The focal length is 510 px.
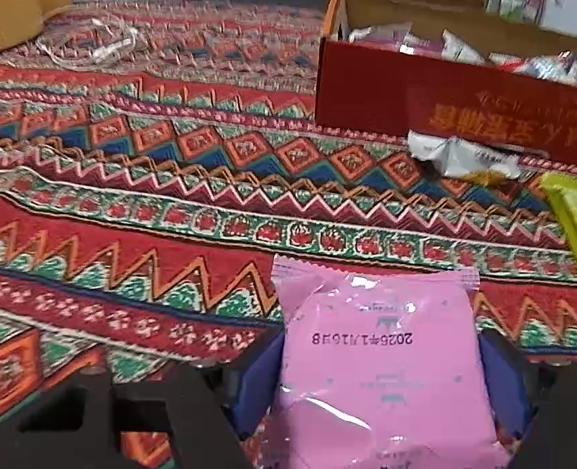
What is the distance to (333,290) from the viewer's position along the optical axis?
157 mm

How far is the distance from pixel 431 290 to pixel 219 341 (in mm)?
100

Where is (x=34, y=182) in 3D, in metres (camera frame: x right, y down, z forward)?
(-0.163, -0.031, 0.292)

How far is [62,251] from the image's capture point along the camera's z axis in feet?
0.82

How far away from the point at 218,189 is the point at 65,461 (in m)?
0.25

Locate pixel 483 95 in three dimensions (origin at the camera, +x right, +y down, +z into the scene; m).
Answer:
(0.141, -0.102, 0.341)

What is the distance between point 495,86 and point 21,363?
34.2cm

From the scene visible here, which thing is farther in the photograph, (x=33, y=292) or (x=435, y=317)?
(x=33, y=292)

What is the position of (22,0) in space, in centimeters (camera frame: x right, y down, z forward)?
(-32.7, -26.4, 49.2)

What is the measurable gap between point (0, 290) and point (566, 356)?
27.8 centimetres

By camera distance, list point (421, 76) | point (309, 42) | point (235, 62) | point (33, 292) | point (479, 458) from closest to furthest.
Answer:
point (479, 458), point (33, 292), point (421, 76), point (235, 62), point (309, 42)

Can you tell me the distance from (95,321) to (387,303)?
13.6 cm

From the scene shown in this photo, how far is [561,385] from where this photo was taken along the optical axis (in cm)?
8.5

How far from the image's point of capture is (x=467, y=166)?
12.92 inches

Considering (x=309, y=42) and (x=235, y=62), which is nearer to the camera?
(x=235, y=62)

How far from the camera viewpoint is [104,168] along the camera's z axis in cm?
31.1

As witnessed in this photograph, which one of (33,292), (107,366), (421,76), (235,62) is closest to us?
(107,366)

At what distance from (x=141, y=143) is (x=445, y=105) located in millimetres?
221

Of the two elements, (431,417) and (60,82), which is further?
(60,82)

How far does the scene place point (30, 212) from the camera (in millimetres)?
272

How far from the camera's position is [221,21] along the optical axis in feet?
1.96

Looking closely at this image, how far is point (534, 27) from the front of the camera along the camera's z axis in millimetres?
499

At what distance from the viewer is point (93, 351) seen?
0.20m
